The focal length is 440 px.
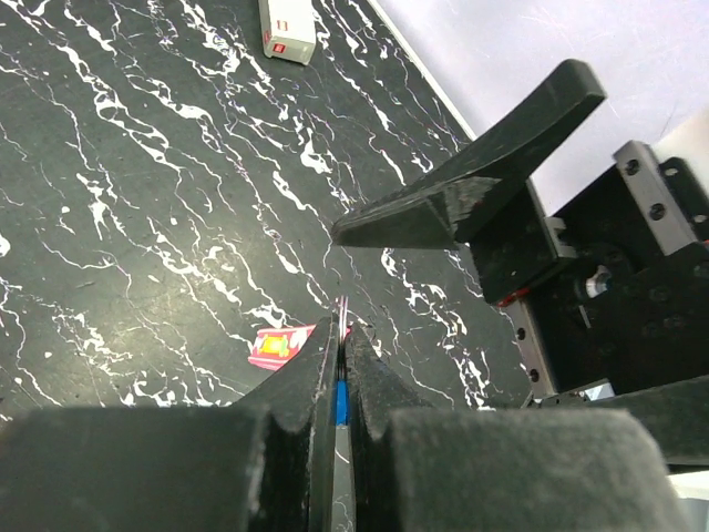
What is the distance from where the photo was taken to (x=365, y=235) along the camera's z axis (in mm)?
202

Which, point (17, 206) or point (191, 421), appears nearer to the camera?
point (191, 421)

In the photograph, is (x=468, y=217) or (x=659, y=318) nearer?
(x=659, y=318)

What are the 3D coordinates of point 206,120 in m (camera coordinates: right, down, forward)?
(-0.148, -0.157, 0.458)

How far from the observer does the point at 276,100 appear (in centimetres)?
50.1

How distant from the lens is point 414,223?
7.93 inches

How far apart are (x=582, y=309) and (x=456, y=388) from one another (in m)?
0.368

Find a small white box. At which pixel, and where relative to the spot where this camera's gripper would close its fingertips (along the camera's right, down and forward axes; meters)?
[290, 28], offset (-0.061, -0.290, 0.338)

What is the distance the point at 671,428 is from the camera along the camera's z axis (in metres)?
0.117

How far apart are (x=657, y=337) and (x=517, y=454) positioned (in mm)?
143

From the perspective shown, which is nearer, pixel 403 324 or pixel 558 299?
pixel 558 299

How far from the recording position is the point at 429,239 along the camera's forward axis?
0.218 meters

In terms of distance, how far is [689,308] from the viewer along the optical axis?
13.3 centimetres

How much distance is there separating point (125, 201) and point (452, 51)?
0.486m

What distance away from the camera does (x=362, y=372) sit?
0.093 m

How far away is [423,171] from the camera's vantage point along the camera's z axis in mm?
578

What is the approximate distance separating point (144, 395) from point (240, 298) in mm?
122

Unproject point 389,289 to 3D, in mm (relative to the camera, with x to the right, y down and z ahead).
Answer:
(50, 25, 514)
